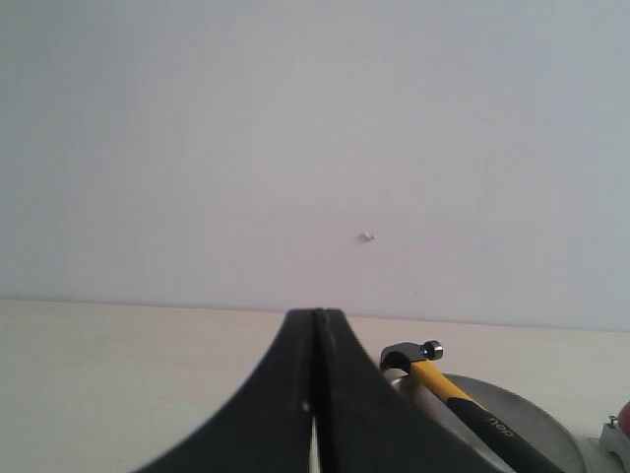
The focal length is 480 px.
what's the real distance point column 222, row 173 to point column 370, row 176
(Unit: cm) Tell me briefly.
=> roughly 20.5 cm
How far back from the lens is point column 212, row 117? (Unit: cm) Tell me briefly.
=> 64.1 cm or so.
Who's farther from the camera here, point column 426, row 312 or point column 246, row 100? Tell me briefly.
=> Point column 426, row 312 is the farther one.
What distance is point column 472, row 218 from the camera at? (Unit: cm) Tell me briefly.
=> The camera is 71.1 cm from point column 472, row 218.
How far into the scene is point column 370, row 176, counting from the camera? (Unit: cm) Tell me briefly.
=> Looks like 68.1 cm.
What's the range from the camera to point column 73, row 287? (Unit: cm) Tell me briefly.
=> About 69.5 cm from the camera.
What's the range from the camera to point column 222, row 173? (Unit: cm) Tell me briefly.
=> Maybe 66.4 cm.
